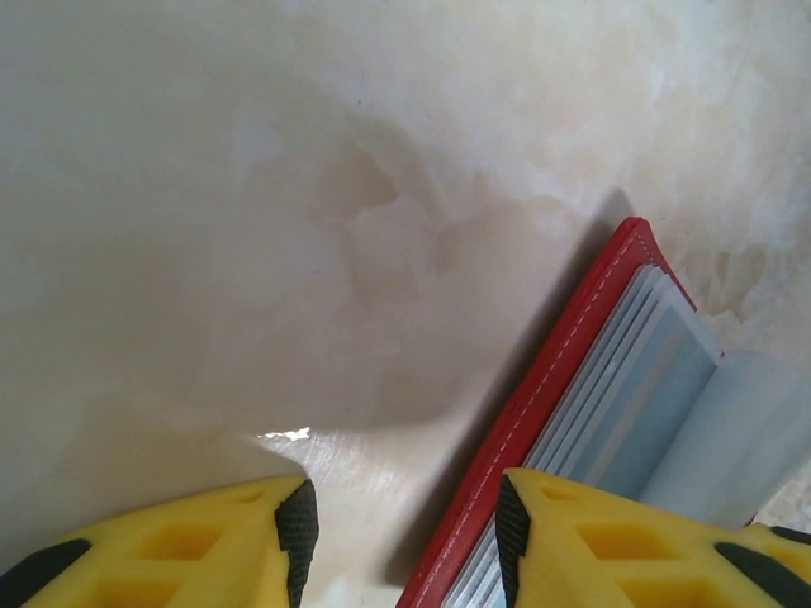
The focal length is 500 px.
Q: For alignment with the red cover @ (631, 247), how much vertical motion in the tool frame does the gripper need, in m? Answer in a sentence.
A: The up/down move of the end effector in its own frame that lines it up with the red cover is 0.036 m up.
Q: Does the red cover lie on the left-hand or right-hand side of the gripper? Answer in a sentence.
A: To grasp the red cover, the jaws have to slide right.
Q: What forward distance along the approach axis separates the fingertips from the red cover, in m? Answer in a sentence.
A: The along-axis distance from the fingertips to the red cover works out to 0.036 m.
